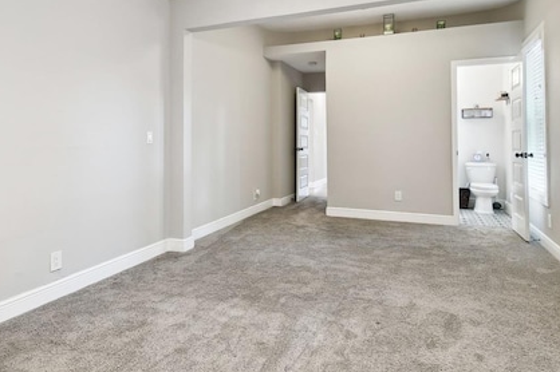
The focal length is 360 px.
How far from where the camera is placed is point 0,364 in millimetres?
1867

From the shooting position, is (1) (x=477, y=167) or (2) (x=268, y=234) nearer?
(2) (x=268, y=234)

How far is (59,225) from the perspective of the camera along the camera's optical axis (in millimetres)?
2624

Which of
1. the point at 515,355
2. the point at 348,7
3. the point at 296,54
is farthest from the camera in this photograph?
the point at 296,54

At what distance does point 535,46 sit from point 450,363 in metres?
3.44

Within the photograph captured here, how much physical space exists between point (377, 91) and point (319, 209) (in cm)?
202

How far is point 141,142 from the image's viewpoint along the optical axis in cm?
333

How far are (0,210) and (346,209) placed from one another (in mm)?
4046

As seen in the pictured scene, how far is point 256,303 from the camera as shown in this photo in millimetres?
2544

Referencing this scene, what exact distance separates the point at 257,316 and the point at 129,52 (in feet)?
8.03

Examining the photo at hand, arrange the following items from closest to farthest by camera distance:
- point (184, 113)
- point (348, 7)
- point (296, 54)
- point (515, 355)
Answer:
1. point (515, 355)
2. point (348, 7)
3. point (184, 113)
4. point (296, 54)

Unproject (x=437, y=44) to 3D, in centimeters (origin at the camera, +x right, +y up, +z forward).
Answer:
(205, 186, 458)

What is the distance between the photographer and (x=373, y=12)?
4.68 m

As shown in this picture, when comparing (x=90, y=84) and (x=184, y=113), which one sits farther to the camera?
(x=184, y=113)

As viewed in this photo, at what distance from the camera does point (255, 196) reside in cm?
555

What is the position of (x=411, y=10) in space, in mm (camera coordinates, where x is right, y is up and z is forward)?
(1737, 2336, 4587)

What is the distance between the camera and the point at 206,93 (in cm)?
425

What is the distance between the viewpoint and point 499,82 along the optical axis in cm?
589

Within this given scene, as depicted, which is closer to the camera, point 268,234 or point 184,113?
point 184,113

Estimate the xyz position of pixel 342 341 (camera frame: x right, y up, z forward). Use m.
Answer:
(0.34, -0.84, 2.07)

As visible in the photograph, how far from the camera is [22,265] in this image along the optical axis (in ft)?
7.85

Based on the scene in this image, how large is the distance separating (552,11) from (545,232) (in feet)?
6.85

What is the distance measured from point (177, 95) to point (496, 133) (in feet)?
17.2
